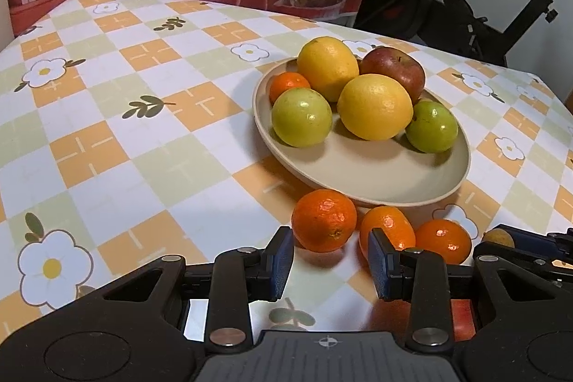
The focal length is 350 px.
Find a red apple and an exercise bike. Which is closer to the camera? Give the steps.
Red apple: pixel (394, 67), depth ≈ 30.5 cm
Exercise bike: pixel (448, 13), depth ≈ 119.8 cm
Compare the depths: 30.5 < 119.8
Closer to the camera: red apple
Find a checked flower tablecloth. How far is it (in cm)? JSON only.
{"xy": [106, 120], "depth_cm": 24.6}
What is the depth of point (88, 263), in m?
0.163
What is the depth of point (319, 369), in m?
0.053
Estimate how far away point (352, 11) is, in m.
1.336
